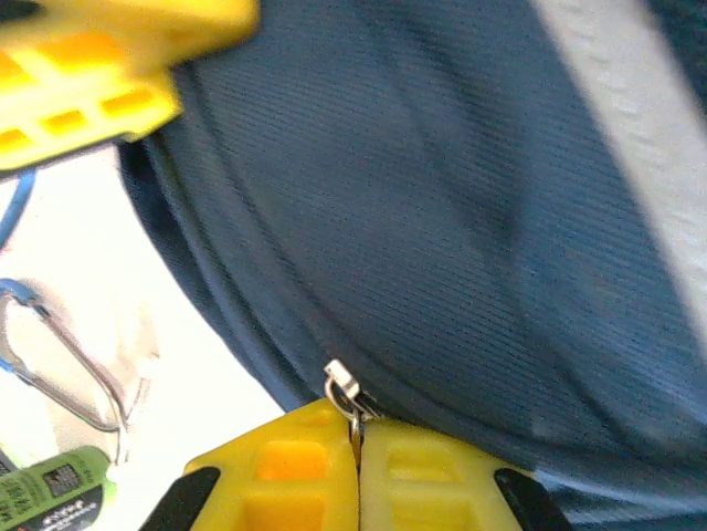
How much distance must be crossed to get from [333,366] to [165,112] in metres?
0.063

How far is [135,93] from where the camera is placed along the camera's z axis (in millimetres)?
81

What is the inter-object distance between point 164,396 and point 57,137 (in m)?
0.221

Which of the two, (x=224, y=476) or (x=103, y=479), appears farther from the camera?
(x=103, y=479)

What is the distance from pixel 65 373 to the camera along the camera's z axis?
30.1 centimetres

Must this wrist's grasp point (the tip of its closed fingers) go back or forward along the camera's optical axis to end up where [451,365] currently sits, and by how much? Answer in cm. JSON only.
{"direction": "back", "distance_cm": 2.5}

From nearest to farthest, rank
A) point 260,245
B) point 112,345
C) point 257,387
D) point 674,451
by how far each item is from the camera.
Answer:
1. point 674,451
2. point 260,245
3. point 257,387
4. point 112,345

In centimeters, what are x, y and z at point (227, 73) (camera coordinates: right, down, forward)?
(-2.4, -3.6, 8.2)

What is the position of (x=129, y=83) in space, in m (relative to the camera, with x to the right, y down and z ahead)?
(-0.039, -0.032, 0.077)

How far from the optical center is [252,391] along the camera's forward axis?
0.793 ft

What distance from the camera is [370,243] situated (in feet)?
0.240

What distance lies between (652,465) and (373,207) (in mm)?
55

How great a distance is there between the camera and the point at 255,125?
79 millimetres

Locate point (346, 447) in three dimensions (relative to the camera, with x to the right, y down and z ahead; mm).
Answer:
(-1, 30, 70)

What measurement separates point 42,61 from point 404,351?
7.0 cm

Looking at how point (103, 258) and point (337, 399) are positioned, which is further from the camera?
point (103, 258)

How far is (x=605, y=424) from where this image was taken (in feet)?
0.205

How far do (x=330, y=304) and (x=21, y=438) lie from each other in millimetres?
363

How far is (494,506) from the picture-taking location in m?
0.055

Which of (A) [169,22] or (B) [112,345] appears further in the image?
(B) [112,345]

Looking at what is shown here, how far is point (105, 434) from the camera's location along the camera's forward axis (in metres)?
0.282

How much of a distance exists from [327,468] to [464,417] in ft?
0.075

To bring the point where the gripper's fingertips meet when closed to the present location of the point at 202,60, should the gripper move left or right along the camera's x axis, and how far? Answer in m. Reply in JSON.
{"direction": "left", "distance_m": 0.030}

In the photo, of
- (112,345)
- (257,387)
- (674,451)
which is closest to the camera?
(674,451)

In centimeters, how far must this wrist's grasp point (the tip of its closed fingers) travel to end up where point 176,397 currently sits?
20.6

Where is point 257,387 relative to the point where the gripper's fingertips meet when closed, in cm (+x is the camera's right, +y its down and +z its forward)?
(-5.3, 3.5, 14.7)

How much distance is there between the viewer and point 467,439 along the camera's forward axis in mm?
68
